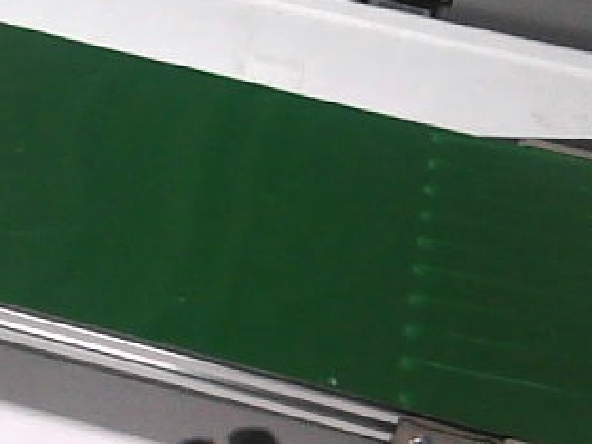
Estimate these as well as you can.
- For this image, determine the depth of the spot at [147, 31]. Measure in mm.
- 547mm
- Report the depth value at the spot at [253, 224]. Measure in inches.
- 14.5in
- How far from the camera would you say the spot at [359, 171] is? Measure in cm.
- 39.5cm
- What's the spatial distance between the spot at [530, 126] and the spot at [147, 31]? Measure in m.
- 0.225m
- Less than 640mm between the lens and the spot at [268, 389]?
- yes
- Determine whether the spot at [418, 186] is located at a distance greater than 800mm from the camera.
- no
